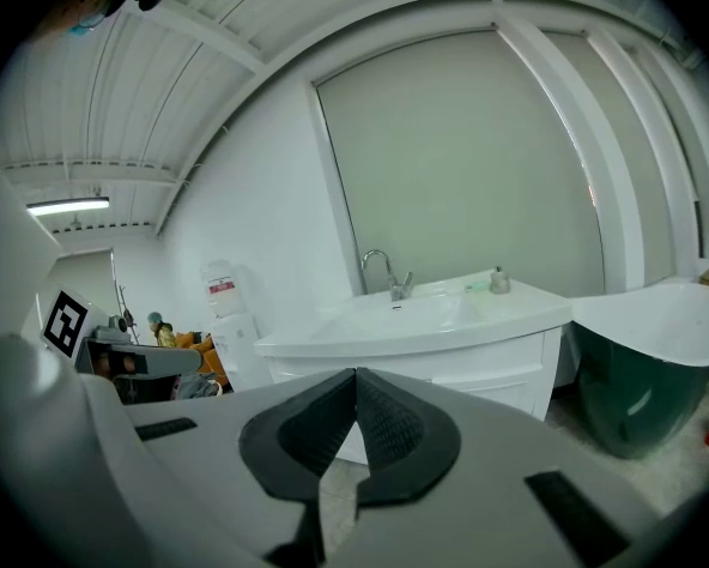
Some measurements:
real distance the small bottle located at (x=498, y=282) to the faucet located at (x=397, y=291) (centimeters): 45
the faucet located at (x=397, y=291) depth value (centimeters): 88
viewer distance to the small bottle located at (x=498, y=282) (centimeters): 58
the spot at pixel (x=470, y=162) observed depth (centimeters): 80
